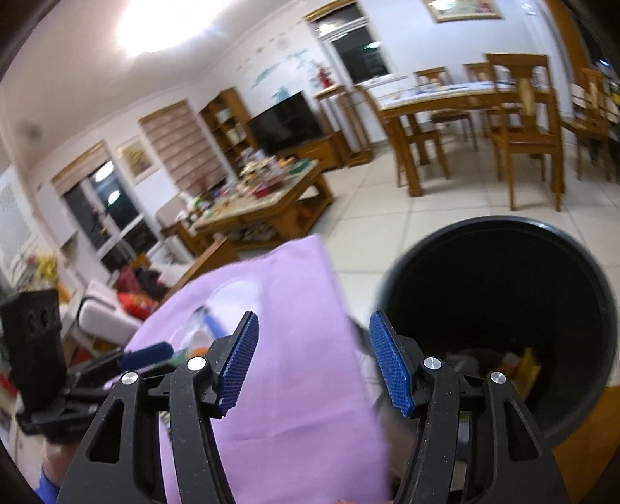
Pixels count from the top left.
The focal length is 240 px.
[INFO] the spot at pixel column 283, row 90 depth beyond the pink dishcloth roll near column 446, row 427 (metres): not found
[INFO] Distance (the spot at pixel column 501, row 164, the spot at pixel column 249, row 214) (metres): 2.21
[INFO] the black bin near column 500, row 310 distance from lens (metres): 0.26
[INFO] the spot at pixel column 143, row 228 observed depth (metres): 2.94
